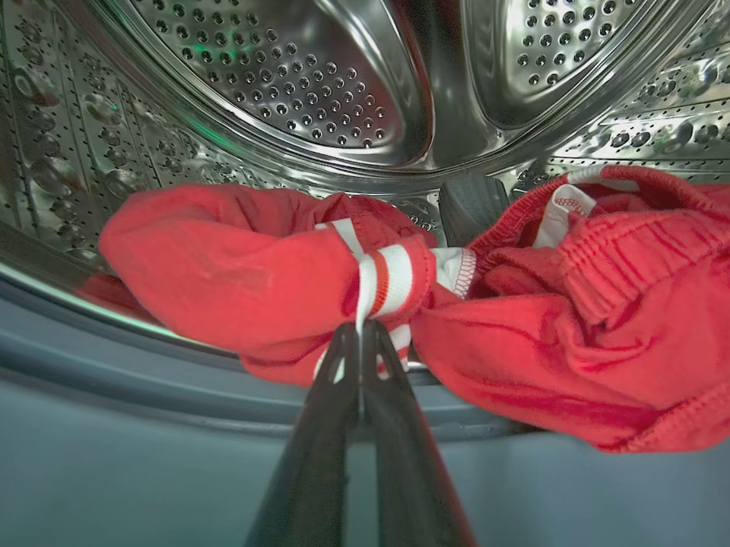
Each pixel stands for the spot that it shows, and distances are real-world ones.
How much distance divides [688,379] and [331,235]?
0.306ft

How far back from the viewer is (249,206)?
0.11 m

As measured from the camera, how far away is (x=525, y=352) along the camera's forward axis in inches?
3.24

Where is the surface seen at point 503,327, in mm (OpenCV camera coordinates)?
(32, 13, 85)

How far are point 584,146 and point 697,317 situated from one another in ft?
0.93

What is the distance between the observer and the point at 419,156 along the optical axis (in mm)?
376

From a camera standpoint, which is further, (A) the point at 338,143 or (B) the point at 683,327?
(A) the point at 338,143

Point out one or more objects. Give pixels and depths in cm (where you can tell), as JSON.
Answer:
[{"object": "drum", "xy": [289, 77]}, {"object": "smooth grey rubber ring", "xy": [59, 346]}, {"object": "clothes", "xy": [571, 319], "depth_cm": 7.6}]

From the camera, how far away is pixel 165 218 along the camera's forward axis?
9.0 centimetres

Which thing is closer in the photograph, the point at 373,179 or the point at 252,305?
the point at 252,305

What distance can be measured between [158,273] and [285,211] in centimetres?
4.4

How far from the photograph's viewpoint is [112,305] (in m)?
0.13

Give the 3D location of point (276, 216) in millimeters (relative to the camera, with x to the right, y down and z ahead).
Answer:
(-28, -18, 117)

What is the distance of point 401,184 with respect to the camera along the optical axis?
0.39 meters

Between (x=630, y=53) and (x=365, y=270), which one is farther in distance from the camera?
(x=630, y=53)

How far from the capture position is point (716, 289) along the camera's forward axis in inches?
3.18

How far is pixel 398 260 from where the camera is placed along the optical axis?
0.09 meters
